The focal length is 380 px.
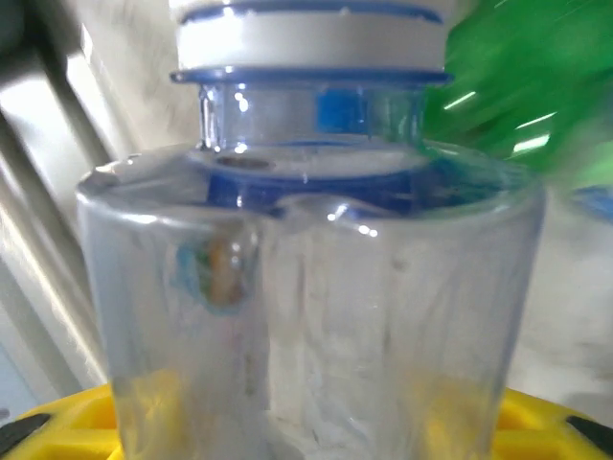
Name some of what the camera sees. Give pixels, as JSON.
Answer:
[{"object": "clear bottle", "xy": [306, 287]}]

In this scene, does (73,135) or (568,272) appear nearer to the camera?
(73,135)

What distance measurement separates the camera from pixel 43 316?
6.32 inches

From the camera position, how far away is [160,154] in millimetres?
150

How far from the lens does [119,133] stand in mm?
155

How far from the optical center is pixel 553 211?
0.574 feet

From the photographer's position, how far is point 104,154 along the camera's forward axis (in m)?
0.15

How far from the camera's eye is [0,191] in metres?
0.15

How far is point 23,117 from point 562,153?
0.730ft

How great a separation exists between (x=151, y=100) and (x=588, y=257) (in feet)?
0.69

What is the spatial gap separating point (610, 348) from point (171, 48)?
0.808 ft

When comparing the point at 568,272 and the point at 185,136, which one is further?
the point at 568,272

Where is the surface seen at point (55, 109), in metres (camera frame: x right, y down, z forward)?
(-0.102, -0.050, 0.152)

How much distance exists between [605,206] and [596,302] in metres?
0.06

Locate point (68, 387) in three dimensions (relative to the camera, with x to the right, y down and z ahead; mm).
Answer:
(-105, 68, 165)

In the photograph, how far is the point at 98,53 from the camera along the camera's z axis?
0.15 meters

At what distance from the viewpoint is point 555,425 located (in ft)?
0.20

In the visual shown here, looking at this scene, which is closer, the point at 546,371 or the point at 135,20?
the point at 135,20
